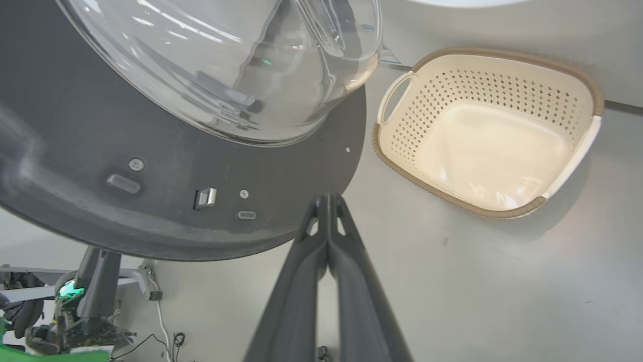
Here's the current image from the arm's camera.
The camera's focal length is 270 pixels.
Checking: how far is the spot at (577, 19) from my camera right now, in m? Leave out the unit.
0.312
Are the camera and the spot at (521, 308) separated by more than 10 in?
yes
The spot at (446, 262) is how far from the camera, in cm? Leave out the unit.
50.8
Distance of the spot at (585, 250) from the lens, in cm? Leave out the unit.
38.0
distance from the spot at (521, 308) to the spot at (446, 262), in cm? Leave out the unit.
13.5
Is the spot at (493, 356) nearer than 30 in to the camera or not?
yes
